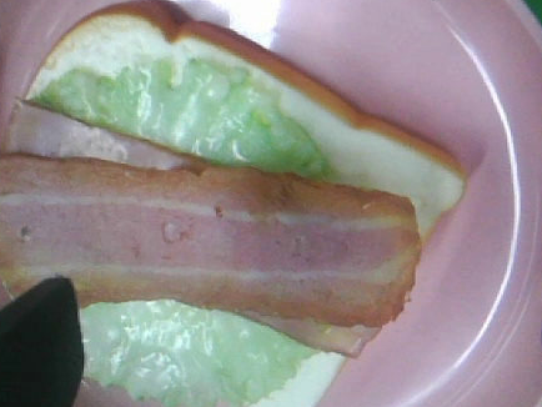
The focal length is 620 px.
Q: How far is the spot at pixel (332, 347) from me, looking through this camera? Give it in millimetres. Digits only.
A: 200
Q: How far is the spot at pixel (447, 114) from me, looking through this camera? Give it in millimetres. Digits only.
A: 192
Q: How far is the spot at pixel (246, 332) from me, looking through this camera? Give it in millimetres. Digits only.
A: 204
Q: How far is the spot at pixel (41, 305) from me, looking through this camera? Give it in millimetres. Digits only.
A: 106
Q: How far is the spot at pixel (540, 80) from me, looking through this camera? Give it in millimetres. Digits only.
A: 166
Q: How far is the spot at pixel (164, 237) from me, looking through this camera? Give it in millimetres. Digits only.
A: 197
